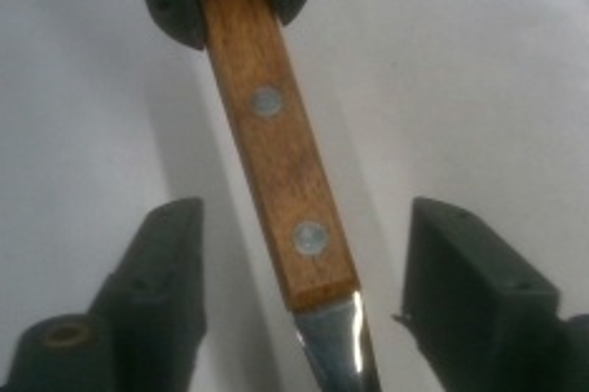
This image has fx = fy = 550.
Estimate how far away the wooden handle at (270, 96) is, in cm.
9.8
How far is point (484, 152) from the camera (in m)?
0.152
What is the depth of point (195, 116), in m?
0.149
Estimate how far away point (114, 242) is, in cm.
13.5
